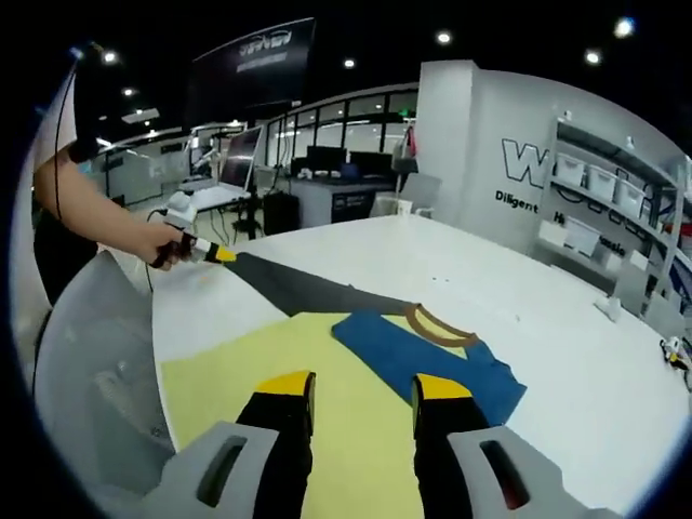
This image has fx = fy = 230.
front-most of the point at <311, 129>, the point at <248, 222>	point at <248, 222>
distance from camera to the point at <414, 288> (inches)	19.4
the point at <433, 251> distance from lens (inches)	28.1
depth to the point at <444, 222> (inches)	97.8
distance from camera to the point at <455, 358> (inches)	12.1
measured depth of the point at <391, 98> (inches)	123.2
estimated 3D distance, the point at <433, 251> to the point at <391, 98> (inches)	149.6
